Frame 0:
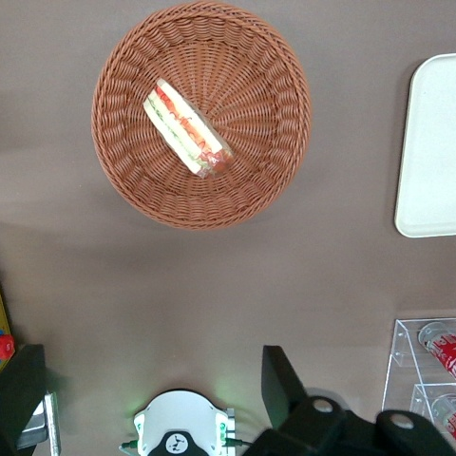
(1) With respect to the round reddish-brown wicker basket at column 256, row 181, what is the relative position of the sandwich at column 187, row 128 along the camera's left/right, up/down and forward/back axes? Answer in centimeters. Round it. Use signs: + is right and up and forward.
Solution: (-10, 5, -9)
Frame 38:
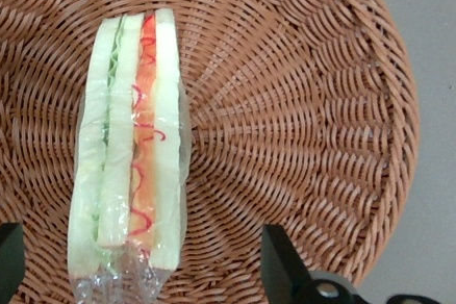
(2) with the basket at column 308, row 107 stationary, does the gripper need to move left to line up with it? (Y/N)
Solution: N
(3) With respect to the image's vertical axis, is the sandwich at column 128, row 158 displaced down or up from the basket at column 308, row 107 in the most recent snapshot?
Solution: down
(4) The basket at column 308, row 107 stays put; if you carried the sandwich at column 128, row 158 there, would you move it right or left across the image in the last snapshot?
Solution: right
